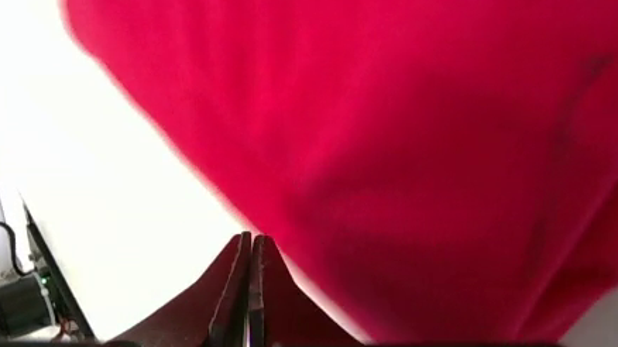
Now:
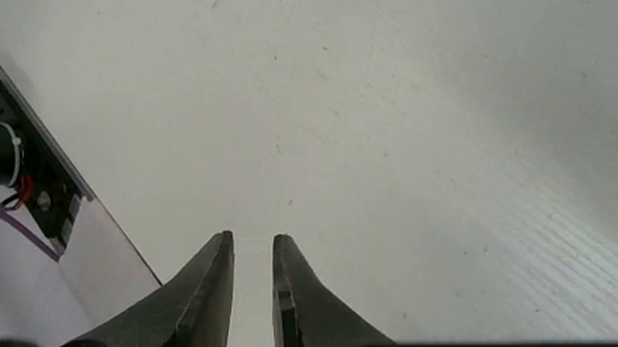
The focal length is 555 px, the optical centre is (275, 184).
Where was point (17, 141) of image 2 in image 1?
[45, 291]
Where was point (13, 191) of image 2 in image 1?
[63, 323]
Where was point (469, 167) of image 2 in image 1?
out of view
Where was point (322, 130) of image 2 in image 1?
out of view
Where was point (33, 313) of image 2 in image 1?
out of view
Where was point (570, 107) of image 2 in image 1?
out of view
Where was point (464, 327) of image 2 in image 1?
out of view
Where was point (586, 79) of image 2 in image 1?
out of view
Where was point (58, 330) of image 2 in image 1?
out of view
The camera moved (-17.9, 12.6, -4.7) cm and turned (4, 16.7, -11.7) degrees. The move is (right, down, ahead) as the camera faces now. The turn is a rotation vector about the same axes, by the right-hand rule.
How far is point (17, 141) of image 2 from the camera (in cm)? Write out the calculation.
Same point in image 1: (45, 291)
Lens distortion: small
Corrected for the turn = (45, 291) rotated by (-4, -16.7, 11.7) degrees = (-210, 279)
Shift in x = -210 - 17 = -227 px
Pixels from centre = -210 - 275 = -485 px
Depth = (focal length * move right - pixels from centre * move ahead) / shift = (555 * (-17.9) - (-485) * (-4.7)) / (-227) = (-9934.5 - 2279.5) / (-227) = -12214 / (-227) = 53.8 cm
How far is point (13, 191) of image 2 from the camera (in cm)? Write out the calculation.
Same point in image 1: (63, 323)
Lens distortion: small
Corrected for the turn = (63, 323) rotated by (-4, -16.7, 11.7) degrees = (-194, 321)
Shift in x = -194 - 13 = -207 px
Pixels from centre = -194 - 275 = -469 px
Depth = (focal length * move right - pixels from centre * move ahead) / shift = (555 * (-17.9) - (-469) * (-4.7)) / (-207) = (-9934.5 - 2204.3) / (-207) = -12138.8 / (-207) = 58.6 cm
